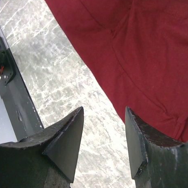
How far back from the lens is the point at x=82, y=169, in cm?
About 36.1 cm.
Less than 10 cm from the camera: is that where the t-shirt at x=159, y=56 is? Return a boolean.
False
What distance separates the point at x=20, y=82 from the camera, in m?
About 0.530 m.
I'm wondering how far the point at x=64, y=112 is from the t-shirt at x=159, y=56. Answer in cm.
About 25.8 cm.
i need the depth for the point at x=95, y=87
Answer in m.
About 0.352 m.
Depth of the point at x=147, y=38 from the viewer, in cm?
About 28.1 cm.
